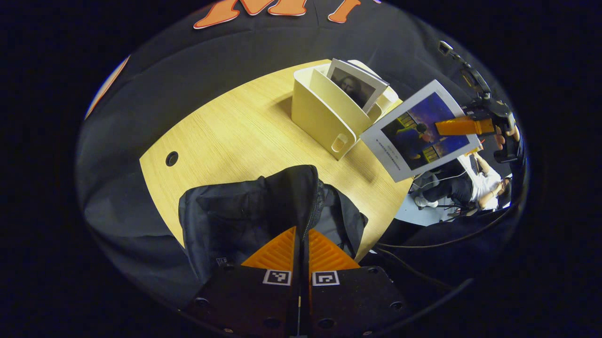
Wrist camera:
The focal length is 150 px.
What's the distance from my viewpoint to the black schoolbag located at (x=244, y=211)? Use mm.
Estimated at 310 millimetres.
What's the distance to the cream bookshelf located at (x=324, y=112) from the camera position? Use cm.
32.7 centimetres, roughly.
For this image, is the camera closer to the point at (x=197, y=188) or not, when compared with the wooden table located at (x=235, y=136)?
yep
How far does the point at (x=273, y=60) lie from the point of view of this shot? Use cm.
47.6 centimetres, roughly.
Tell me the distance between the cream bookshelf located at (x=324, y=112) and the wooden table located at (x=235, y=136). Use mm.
Around 282 millimetres.
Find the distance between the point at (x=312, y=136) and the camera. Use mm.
449 millimetres or so.
